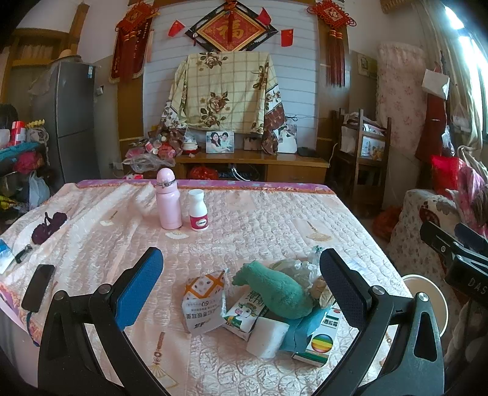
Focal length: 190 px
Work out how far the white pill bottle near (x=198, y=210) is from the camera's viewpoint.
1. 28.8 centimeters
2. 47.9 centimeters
2. 47.9 centimeters

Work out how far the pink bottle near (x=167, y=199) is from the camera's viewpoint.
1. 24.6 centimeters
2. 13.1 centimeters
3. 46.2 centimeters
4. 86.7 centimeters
3. 46.2 centimeters

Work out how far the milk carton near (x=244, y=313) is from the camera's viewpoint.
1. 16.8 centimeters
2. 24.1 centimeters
2. 24.1 centimeters

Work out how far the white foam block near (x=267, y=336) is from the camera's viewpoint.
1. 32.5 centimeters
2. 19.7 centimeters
2. 19.7 centimeters

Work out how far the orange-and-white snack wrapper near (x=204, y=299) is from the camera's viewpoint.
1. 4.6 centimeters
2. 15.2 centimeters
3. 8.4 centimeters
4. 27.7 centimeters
4. 27.7 centimeters

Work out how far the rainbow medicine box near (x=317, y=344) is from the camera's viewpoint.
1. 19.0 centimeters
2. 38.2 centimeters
1. 19.0 centimeters

